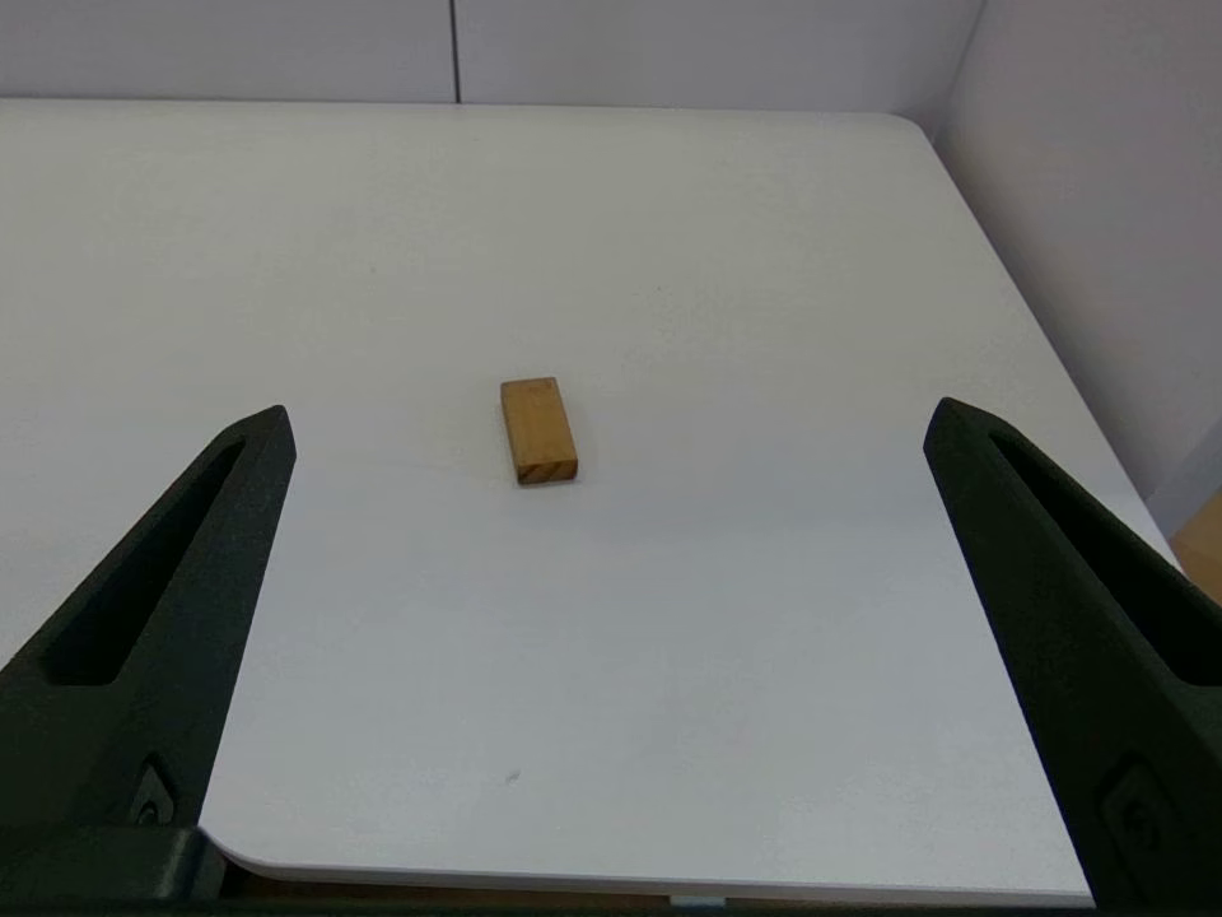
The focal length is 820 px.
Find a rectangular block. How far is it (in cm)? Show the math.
Location: (537, 431)
Opposite edges: (508, 438), (570, 424)
Size in pixels = √((570 − 508)² + (438 − 424)²) = 64 px
Real size ≈ 3.1 cm
Depth = focal length × real size / size in pixels = 820 × 3.1 / 64 = 39.7 cm
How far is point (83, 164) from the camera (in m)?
0.61
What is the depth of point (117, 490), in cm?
39.2
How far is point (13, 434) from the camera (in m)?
0.42
